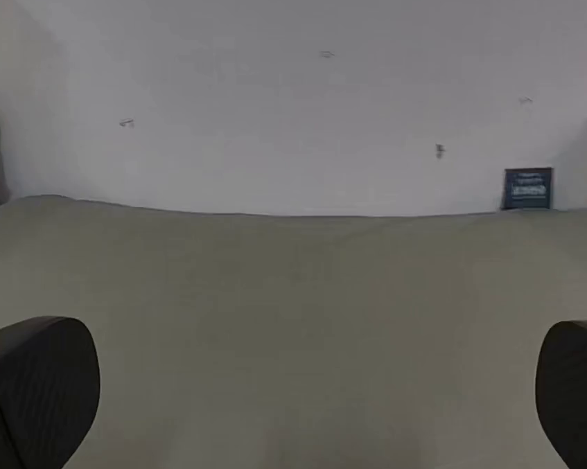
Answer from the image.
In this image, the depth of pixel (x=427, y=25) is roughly 37.1in.
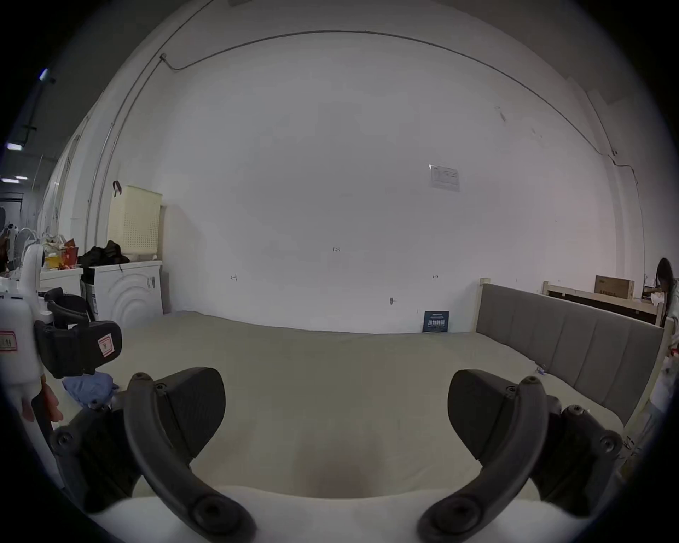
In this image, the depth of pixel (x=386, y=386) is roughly 22.9in.
